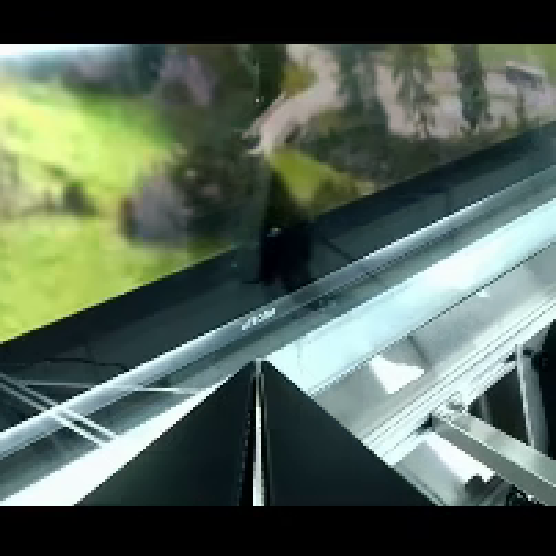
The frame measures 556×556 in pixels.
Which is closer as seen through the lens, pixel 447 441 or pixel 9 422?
pixel 9 422

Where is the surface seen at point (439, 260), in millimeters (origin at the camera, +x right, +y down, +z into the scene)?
(130, -14, 541)

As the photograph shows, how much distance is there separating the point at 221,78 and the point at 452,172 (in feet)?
0.773

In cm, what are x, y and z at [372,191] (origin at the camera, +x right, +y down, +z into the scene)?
(7.0, -6.4, 48.9)

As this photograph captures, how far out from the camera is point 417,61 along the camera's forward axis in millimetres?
511

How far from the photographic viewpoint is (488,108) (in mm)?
576

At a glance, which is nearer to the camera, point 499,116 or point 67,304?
point 67,304

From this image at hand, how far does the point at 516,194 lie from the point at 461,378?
18.7 centimetres

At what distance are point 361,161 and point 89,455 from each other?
0.273 m

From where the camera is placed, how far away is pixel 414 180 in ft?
1.698

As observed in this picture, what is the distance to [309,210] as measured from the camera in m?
0.449

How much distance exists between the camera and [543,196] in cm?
62.1

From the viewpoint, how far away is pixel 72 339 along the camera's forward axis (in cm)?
34.5

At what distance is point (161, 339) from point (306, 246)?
12.5 centimetres

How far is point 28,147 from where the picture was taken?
323 millimetres

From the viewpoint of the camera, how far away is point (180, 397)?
0.393 metres

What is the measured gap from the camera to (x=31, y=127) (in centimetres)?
32.4

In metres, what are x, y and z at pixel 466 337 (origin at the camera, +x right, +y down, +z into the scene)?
(0.157, 0.049, 0.556)

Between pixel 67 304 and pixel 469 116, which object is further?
pixel 469 116

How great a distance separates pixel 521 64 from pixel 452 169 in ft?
0.452

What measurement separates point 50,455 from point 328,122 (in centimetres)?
27.7
